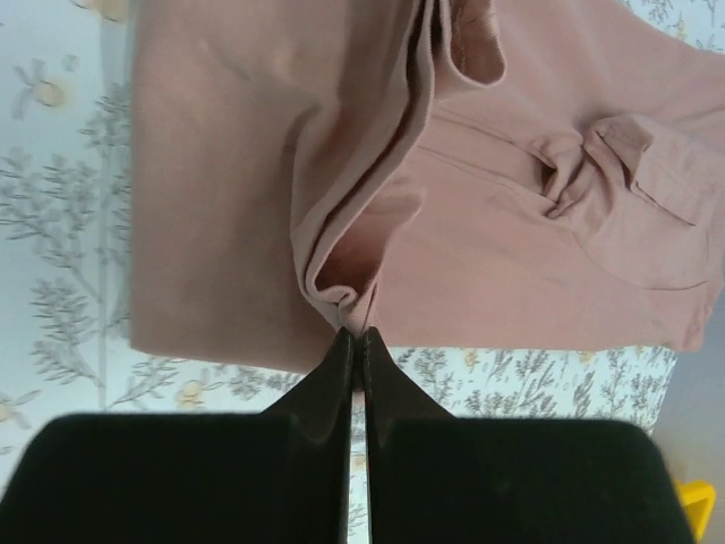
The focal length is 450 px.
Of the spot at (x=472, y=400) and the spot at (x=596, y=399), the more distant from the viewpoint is the spot at (x=596, y=399).
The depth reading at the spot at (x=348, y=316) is 14.8 centimetres.
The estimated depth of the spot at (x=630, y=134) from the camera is 26.0 centimetres.
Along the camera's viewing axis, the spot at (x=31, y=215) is 17.3 centimetres out.
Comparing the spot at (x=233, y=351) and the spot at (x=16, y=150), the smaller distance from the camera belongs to the spot at (x=16, y=150).
